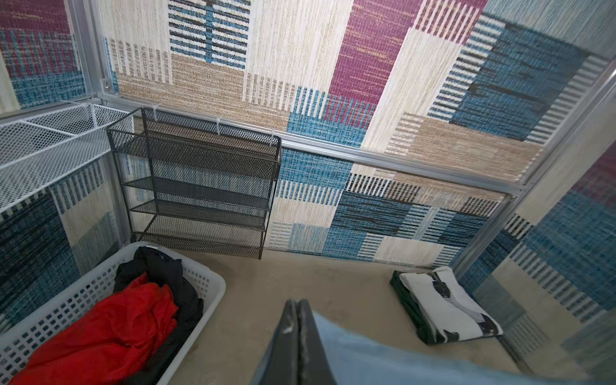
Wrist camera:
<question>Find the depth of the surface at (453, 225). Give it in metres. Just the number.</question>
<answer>0.780</answer>
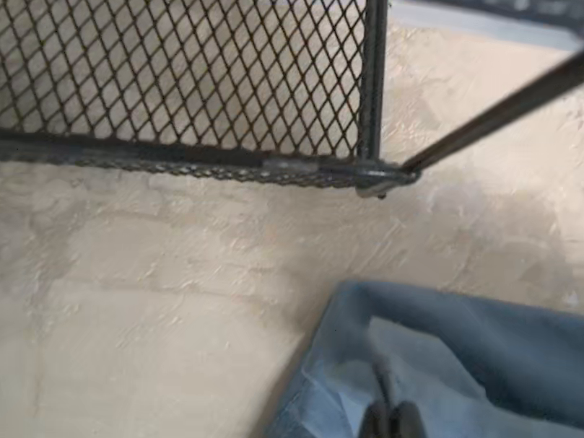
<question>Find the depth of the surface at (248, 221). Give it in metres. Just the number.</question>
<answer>0.217</answer>
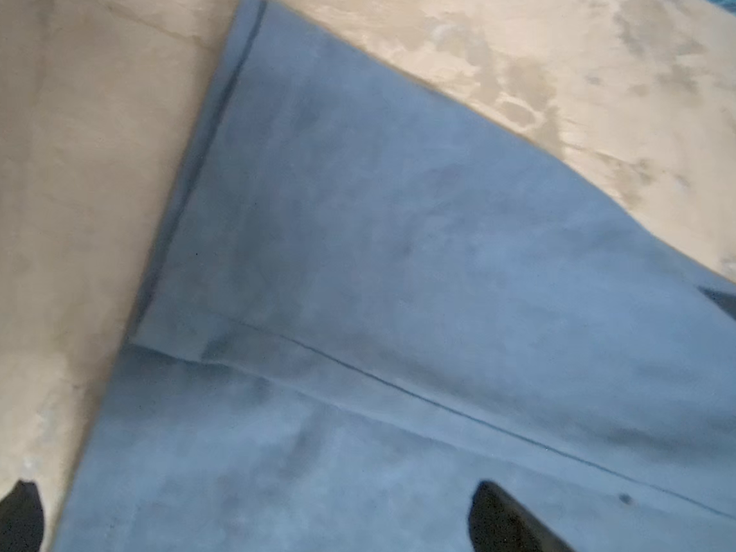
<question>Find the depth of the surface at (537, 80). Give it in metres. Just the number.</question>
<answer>0.230</answer>
